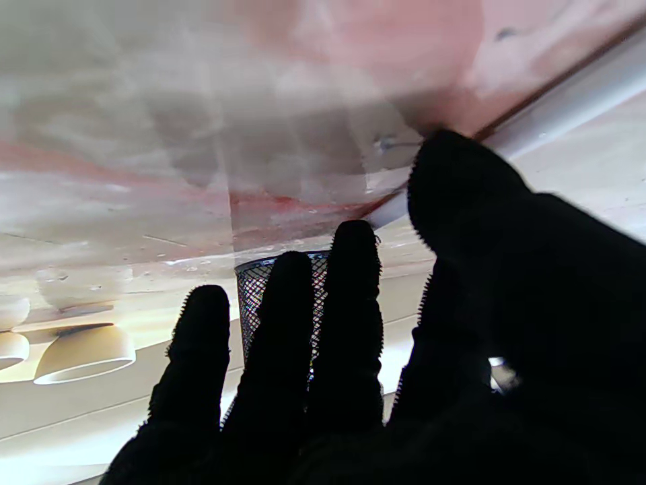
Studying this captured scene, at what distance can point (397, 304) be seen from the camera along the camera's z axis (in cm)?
46.3

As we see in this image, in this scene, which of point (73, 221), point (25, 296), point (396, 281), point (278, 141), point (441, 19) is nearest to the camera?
point (441, 19)

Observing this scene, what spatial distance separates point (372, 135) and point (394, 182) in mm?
35

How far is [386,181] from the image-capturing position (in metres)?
0.113

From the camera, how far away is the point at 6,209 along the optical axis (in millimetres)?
97

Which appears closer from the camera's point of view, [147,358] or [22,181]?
[22,181]

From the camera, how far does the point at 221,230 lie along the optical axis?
147 mm

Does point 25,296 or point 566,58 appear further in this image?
point 25,296

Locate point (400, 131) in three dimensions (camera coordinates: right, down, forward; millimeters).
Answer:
(18, -25, 83)

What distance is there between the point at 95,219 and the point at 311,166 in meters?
0.069

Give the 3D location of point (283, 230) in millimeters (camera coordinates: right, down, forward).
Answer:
(-17, -5, 161)

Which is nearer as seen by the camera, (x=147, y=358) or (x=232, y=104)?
(x=232, y=104)

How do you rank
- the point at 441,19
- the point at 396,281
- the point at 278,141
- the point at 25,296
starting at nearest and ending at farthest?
the point at 441,19 → the point at 278,141 → the point at 25,296 → the point at 396,281

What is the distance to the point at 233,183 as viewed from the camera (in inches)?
3.98

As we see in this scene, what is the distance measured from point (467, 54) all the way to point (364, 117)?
2.3 cm

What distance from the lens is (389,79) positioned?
2.50 inches

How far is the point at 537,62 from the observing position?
0.209ft

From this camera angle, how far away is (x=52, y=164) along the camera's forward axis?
0.078 m

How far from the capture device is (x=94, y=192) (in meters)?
0.094

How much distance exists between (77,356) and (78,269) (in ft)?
1.237

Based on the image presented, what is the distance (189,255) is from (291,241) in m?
0.051

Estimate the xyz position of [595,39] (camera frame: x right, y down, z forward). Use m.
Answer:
(0.046, -0.034, 0.059)

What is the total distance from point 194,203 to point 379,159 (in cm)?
5.7
